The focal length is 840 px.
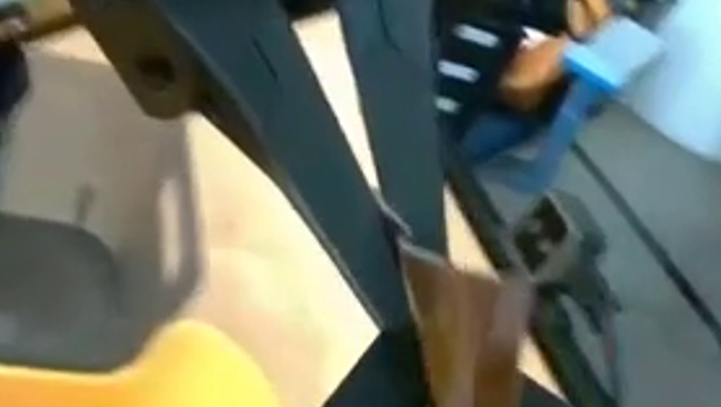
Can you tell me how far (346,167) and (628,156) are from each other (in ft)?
10.63

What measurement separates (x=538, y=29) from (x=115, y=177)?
2.192 ft

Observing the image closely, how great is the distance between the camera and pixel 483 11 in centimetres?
90.1

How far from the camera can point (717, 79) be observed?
3363mm

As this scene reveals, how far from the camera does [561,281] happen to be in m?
0.48

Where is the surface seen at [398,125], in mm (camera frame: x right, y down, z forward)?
(5, -11, 119)

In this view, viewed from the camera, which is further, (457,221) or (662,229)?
(662,229)

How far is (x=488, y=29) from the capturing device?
91.2 centimetres

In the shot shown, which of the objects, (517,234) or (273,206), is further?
(517,234)

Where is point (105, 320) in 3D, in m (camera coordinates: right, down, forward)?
(-0.108, 0.049, 0.347)

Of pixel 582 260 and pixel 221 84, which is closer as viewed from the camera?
pixel 221 84

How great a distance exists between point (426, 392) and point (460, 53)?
861mm

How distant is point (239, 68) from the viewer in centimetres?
12.2

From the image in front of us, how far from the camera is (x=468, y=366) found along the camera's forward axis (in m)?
0.07

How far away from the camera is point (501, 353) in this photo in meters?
0.07

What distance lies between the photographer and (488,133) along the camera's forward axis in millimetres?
1382

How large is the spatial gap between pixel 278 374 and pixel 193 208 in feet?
0.35

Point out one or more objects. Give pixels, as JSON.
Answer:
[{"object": "grey tray", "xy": [138, 257]}]
